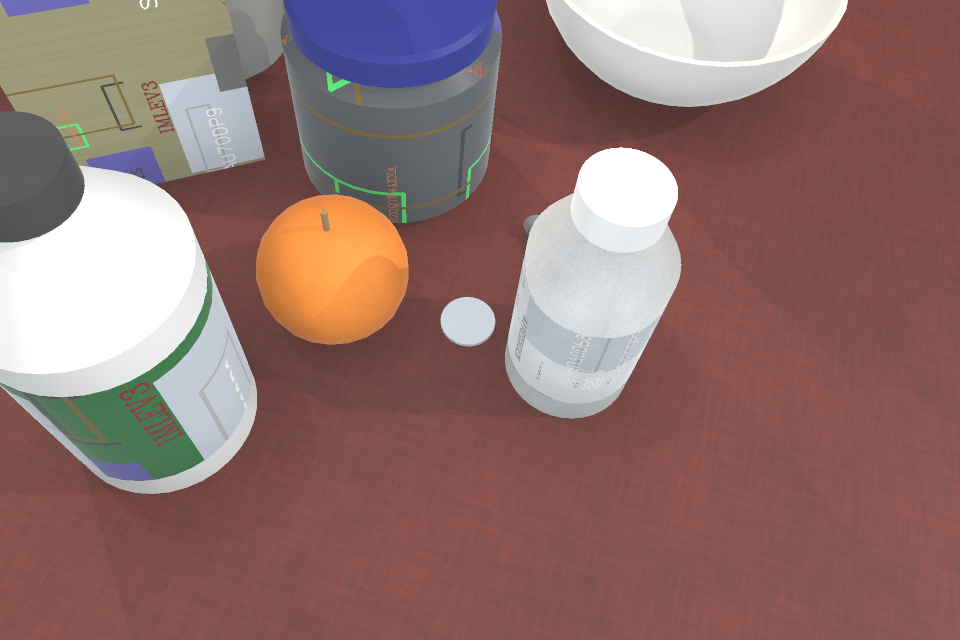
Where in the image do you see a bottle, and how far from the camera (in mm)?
[594, 284], 247 mm

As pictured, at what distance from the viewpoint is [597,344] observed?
266 millimetres

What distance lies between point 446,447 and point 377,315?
5.8cm

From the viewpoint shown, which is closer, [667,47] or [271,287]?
[271,287]

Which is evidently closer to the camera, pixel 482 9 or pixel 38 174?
pixel 38 174

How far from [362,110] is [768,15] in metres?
0.250

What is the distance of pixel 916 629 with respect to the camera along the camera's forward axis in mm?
289

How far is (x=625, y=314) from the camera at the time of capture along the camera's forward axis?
0.827 feet

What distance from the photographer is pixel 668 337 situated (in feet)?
1.126

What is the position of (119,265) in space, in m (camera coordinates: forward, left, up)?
(0.208, 0.094, 0.014)

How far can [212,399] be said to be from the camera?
0.870ft

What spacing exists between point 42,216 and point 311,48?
13.2cm

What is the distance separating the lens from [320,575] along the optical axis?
0.933 feet

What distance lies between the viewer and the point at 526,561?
0.957 ft

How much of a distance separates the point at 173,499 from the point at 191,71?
0.169 metres

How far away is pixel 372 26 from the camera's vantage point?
0.288 m

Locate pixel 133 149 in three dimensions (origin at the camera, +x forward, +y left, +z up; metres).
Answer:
(0.344, 0.150, 0.074)
